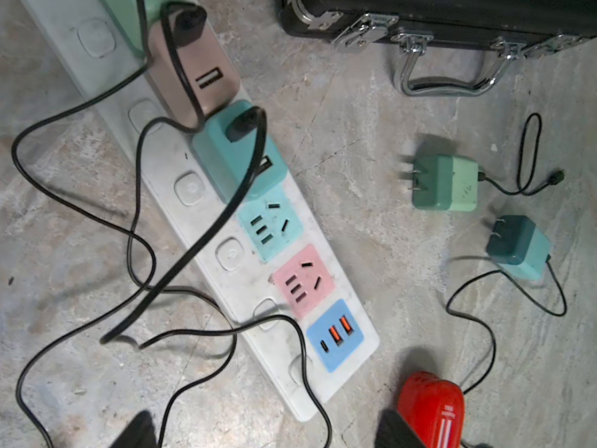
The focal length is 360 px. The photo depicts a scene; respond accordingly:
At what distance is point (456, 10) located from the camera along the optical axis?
0.795ft

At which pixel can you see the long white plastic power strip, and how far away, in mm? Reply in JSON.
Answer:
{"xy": [231, 253], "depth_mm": 206}

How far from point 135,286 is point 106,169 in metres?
0.068

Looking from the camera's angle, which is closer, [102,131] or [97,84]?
[97,84]

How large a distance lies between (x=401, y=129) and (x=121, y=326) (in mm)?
248

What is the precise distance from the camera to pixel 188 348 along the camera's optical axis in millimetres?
226

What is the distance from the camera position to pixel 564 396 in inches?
16.18

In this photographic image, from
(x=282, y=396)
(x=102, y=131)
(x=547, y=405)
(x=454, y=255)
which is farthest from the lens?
(x=547, y=405)

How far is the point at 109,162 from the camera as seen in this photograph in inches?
7.93

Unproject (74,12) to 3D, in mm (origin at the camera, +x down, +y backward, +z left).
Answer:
(-99, -168, 112)

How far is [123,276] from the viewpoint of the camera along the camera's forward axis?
0.678 feet

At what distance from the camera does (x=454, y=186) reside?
0.293m

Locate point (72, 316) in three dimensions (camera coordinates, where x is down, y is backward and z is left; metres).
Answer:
(0.050, -0.195, 0.130)

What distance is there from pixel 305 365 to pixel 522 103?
1.060 feet

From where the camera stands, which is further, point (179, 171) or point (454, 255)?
point (454, 255)

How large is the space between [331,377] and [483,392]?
0.195 metres

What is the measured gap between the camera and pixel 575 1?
293mm

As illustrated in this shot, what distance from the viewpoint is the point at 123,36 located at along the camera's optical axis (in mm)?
175
